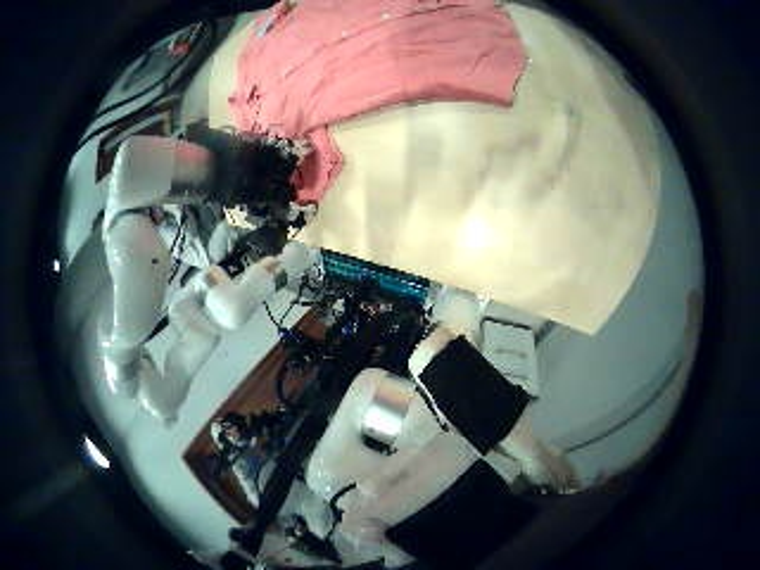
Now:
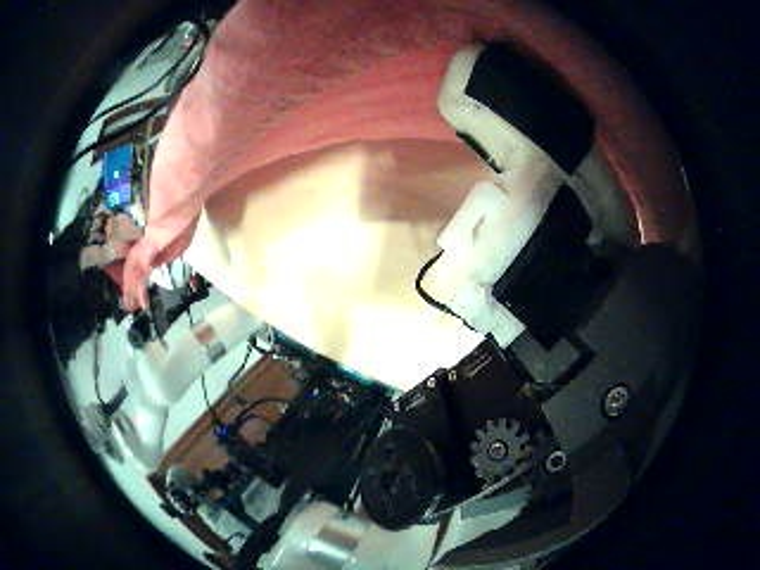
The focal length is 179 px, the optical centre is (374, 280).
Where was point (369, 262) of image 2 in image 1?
[407, 176]
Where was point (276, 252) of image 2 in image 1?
[342, 183]
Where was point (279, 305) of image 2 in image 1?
[339, 225]
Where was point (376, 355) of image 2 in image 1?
[413, 246]
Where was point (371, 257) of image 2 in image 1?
[408, 173]
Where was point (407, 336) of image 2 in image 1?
[433, 223]
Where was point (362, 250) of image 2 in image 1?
[402, 169]
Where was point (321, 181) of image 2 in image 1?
[376, 133]
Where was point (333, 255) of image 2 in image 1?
[384, 175]
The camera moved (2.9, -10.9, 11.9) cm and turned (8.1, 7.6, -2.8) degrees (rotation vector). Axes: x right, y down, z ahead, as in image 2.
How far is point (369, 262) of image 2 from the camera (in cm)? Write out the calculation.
Same point in image 1: (407, 176)
Lens distortion: too large to triangulate
Depth by eye ≈ 16.5 cm
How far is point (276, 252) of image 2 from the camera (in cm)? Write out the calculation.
Same point in image 1: (342, 183)
Lens distortion: too large to triangulate
Depth by eye ≈ 20.8 cm
